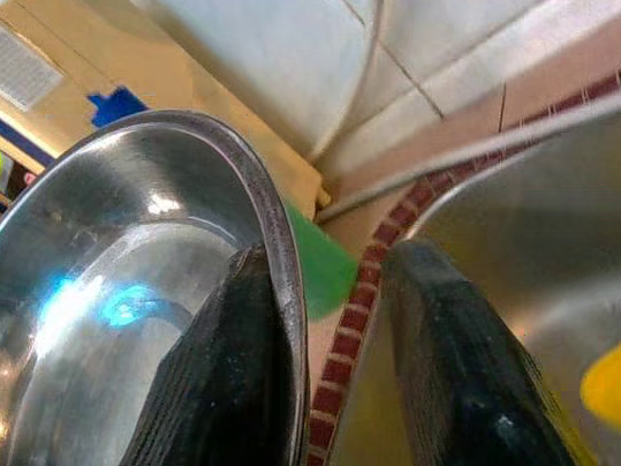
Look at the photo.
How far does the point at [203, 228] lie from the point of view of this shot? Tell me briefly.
Close to 16.3cm.
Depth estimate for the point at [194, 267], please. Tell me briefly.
It's roughly 16.2cm from the lens.
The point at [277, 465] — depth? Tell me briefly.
Close to 6.6cm.
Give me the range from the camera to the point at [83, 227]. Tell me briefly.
I'd estimate 18.4cm.
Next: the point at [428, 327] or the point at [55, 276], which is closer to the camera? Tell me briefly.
It's the point at [428, 327].
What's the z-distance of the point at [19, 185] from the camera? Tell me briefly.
About 34.6cm from the camera.
